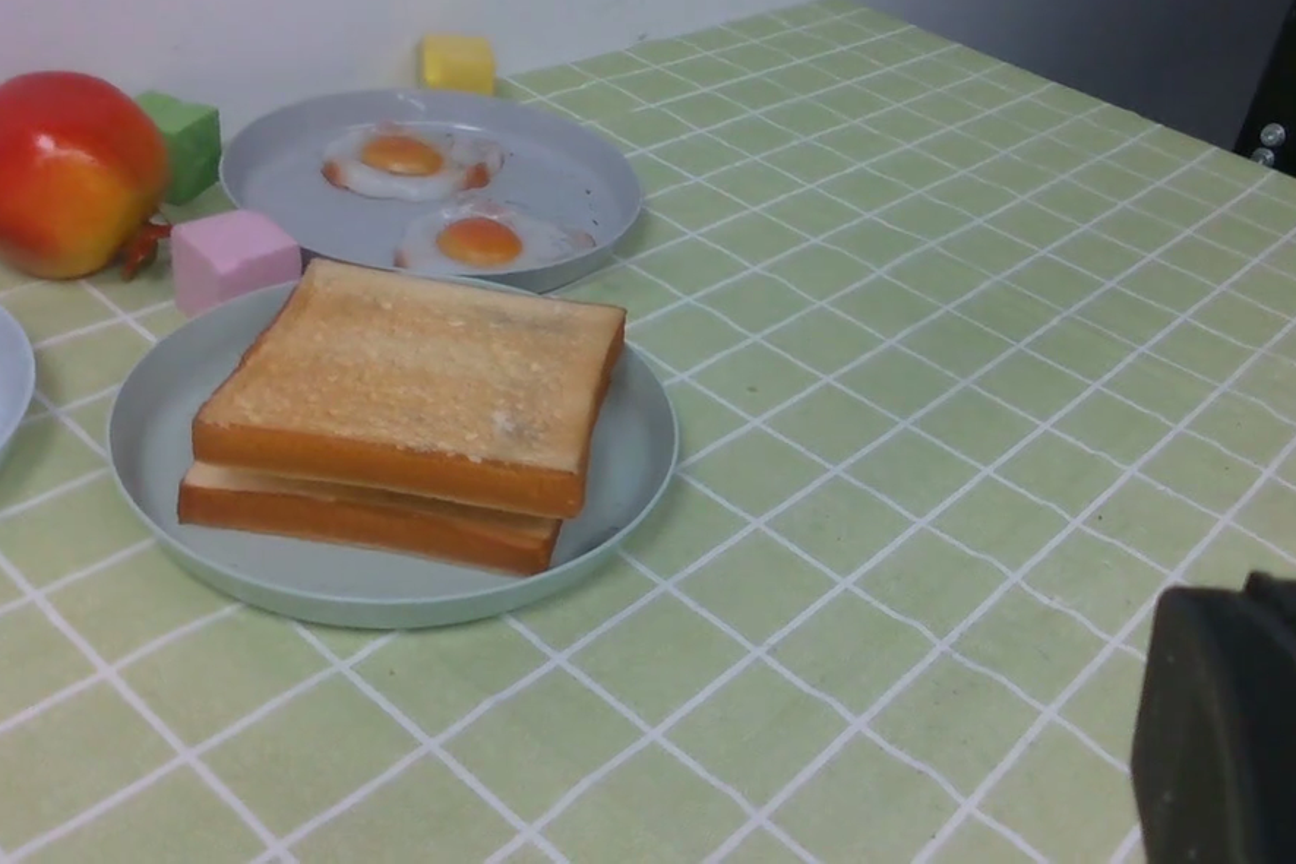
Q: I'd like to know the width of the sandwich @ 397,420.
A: 11.3 cm.
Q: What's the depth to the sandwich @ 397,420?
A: 40.1 cm.
